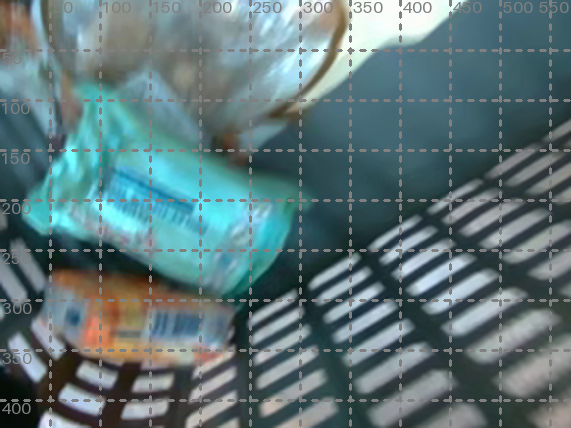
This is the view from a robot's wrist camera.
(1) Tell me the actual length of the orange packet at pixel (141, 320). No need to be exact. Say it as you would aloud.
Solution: nine centimetres
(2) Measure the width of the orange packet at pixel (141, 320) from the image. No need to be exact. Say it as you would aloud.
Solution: four centimetres
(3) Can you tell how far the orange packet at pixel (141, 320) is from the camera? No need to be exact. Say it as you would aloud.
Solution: thirty centimetres
